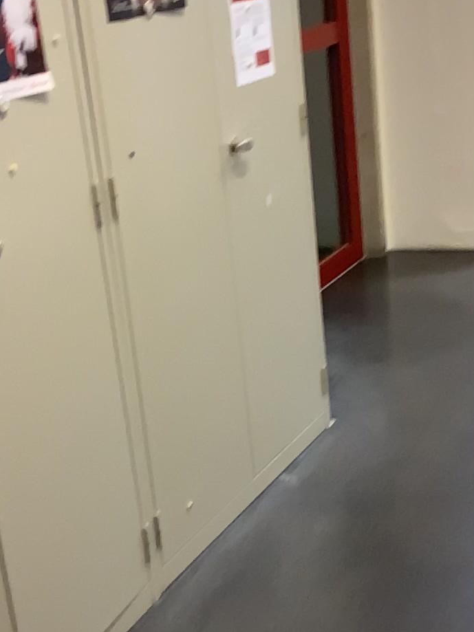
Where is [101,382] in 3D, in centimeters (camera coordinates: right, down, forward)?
(-29, 14, 232)

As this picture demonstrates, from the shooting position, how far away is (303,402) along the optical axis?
3.25m

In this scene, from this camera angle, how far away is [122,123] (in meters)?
2.33

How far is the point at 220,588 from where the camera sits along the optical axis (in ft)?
8.44

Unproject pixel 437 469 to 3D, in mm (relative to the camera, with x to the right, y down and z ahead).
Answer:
(556, 426, 3062)

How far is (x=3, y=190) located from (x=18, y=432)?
46 cm

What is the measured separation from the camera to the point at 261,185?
9.54 feet

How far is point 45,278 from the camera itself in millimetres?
2111

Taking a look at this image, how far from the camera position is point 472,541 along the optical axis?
8.77ft

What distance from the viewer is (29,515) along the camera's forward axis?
211 cm

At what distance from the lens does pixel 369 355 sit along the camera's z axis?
12.9 feet

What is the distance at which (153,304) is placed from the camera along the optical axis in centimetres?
249

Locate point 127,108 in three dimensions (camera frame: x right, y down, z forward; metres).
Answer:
(-0.24, -0.45, 2.35)
